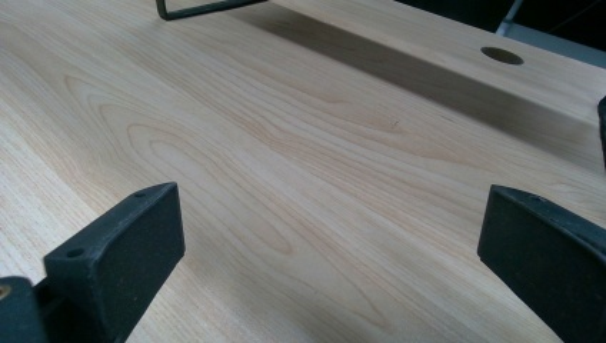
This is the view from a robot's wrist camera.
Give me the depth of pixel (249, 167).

The range from the camera to pixel (249, 167) is 0.245 m.

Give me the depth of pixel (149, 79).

The range from the camera to pixel (149, 79) is 0.313 m.

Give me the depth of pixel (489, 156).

The range from the camera to pixel (489, 156) is 0.293 m.

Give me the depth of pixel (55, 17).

The range from the camera to pixel (55, 17) is 0.377 m.

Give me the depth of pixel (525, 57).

The range from the camera to pixel (525, 57) is 0.482 m.

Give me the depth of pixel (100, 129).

The range from the camera to pixel (100, 129) is 0.254 m.

